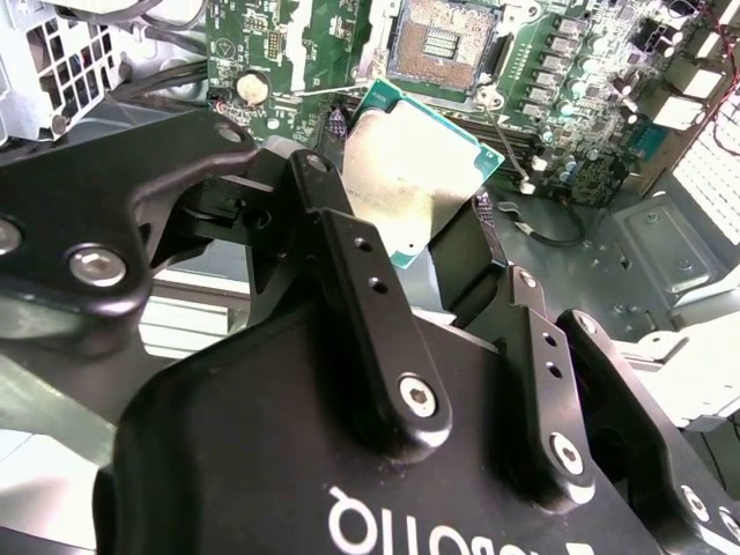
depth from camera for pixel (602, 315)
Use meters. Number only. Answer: 0.275
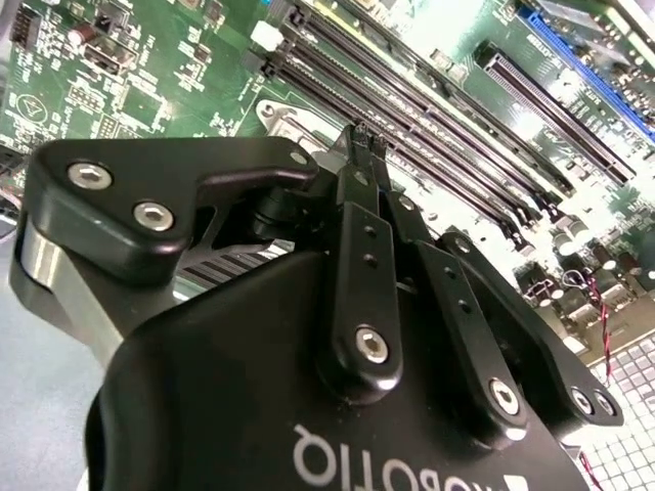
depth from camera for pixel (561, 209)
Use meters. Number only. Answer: 0.180
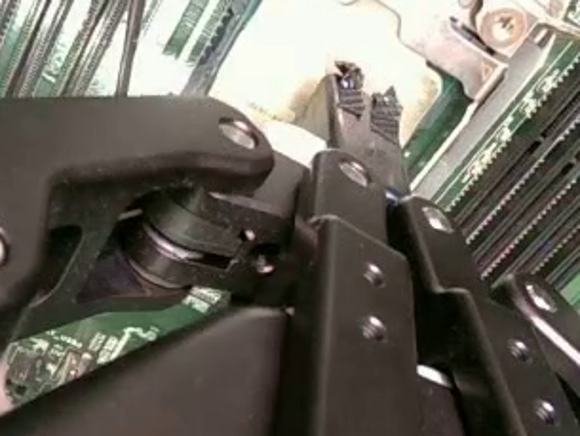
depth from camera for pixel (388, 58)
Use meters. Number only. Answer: 0.160
